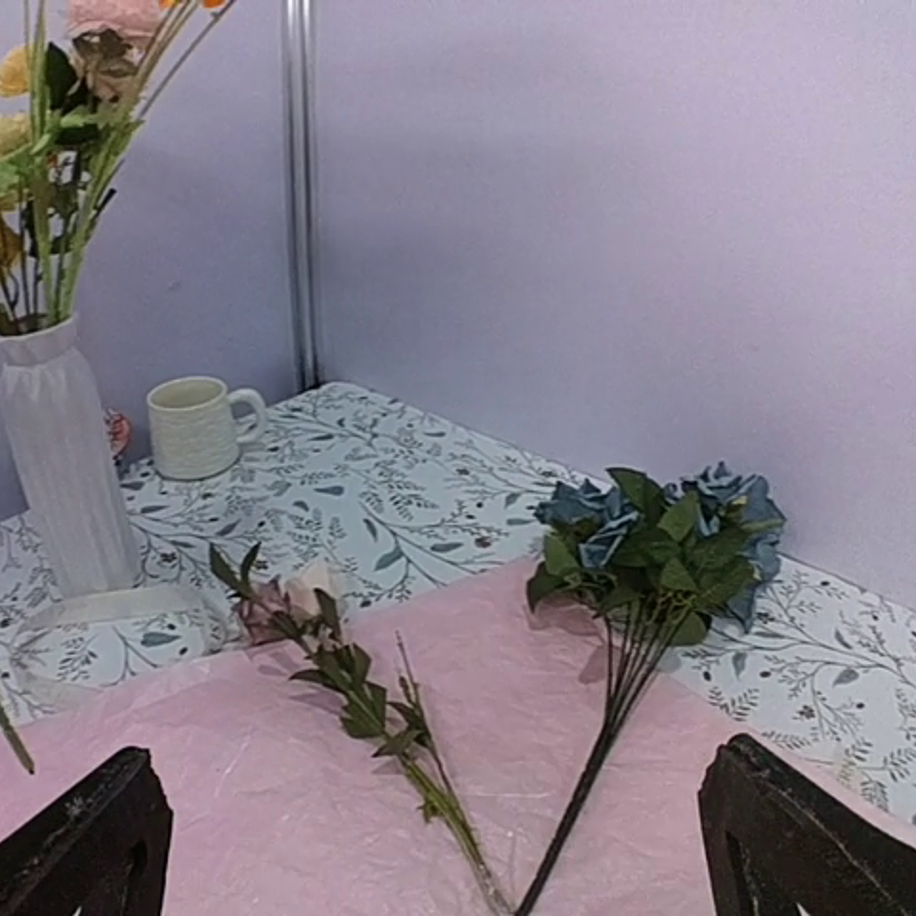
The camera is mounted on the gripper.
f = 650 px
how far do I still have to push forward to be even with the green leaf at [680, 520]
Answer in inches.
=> About 13.7in.
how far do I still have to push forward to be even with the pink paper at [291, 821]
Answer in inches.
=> About 5.9in.
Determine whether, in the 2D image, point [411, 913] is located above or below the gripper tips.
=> Below.
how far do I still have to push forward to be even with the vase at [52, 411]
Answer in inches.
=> About 13.0in.
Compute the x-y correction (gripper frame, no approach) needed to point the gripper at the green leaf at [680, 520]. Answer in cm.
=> Right 19.8cm, down 16.3cm.
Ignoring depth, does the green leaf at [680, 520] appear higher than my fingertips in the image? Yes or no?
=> Yes.
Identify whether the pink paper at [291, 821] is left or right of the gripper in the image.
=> Left.
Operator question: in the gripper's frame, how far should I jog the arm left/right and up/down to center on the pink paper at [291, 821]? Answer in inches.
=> Left 3.2in, down 9.9in.
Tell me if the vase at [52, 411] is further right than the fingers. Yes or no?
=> No.
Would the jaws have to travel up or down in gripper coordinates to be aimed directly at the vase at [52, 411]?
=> Down.
